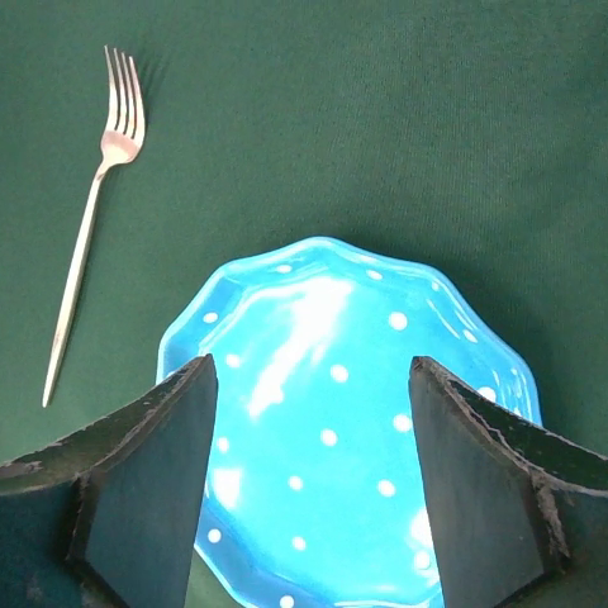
**Question:** Along the line the hand is pointing, how far ahead of the fingertips does the fork at <124, 129> lie (m)? Answer in JSON.
**Answer:** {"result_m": 0.177}

**Question:** Please say if the fork at <124, 129> is on the left or right of the tool. Answer in JSON.
**Answer:** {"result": "left"}

**Question:** What advance is still needed to bring the fingertips level with the plate at <314, 316> (m)? Answer in JSON.
**Answer:** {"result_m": 0.077}

